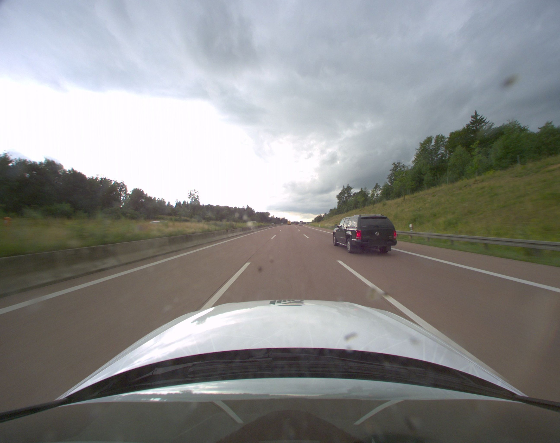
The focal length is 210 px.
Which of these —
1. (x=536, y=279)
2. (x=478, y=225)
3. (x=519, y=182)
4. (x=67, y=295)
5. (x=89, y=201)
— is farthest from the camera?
(x=89, y=201)

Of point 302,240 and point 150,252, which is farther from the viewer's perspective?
point 302,240

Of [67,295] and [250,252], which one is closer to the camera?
[67,295]

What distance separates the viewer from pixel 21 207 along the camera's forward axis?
33976 millimetres

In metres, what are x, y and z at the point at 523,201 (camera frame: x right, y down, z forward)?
(17.54, -1.38, 15.35)

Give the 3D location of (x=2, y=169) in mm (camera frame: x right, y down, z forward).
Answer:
(-40905, -7260, 30447)

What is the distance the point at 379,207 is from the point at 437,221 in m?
25.5

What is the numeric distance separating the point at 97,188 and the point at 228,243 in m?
47.3

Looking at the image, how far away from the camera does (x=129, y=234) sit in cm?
882

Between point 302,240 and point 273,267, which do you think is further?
point 302,240

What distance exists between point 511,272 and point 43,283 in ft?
41.3

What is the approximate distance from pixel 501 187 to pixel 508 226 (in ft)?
32.9

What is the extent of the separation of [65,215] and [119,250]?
3941 cm

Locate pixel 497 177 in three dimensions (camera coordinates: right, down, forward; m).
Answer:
(23.44, -4.64, 23.03)

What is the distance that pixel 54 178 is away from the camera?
129ft

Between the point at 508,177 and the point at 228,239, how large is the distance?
27758mm

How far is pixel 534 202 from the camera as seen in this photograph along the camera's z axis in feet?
46.8

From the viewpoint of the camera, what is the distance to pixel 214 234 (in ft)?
58.9

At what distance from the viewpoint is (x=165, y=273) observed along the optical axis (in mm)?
6425

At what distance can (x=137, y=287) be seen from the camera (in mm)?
5037

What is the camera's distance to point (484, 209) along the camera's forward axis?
17.7m

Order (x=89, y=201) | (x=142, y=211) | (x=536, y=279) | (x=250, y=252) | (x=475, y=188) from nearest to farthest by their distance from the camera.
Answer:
(x=536, y=279) < (x=250, y=252) < (x=475, y=188) < (x=89, y=201) < (x=142, y=211)

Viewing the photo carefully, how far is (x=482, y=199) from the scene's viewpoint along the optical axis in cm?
1960
